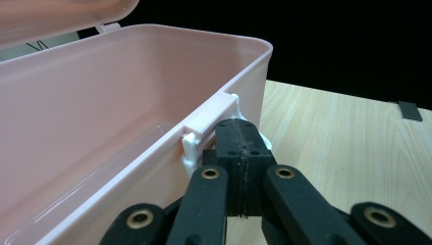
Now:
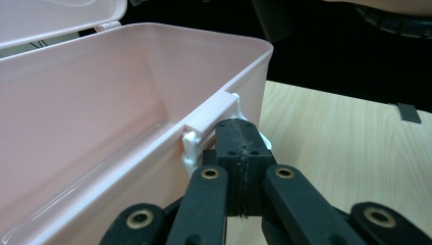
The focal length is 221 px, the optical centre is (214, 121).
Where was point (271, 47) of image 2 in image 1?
[271, 47]
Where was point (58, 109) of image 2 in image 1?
[58, 112]
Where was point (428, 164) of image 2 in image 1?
[430, 163]
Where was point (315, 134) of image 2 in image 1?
[316, 133]
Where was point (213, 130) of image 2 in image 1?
[213, 130]
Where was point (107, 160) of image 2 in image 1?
[108, 162]
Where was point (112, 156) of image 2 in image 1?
[113, 158]
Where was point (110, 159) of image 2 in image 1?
[111, 161]
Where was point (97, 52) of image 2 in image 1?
[96, 54]
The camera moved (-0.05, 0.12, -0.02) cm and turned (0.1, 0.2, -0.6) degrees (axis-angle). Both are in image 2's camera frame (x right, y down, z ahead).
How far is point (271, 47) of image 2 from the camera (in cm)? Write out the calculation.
Same point in image 1: (271, 47)
Lens distortion: small
Corrected for the turn = (271, 47) rotated by (-0.1, -0.2, 0.6) degrees = (271, 48)
Disparity in y = 48 - 47 = 1 px, too small to triangulate
Depth ≈ 17.1 cm
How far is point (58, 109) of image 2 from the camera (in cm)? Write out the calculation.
Same point in image 1: (58, 112)
Lens distortion: small
Corrected for the turn = (58, 112) rotated by (-0.1, -0.2, 0.6) degrees = (57, 111)
Disparity in y = 111 - 109 = 2 px, too small to triangulate
Depth ≈ 19.5 cm
